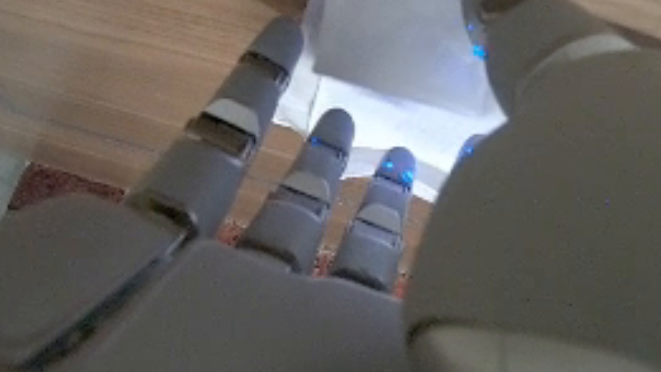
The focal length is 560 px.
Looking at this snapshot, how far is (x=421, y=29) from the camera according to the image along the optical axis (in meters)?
0.138

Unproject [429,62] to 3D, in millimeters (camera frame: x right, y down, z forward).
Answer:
(26, -29, 140)

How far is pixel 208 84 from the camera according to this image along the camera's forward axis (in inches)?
11.03

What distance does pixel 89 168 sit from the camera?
643 mm

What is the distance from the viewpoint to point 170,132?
1.298 feet

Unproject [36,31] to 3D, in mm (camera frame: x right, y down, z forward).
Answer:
(-140, -70, 289)

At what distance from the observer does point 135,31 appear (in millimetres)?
249

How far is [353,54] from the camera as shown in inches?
5.61

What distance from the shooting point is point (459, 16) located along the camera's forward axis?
136 mm

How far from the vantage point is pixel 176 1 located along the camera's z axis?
21.0 cm

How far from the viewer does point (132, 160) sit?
1.739ft
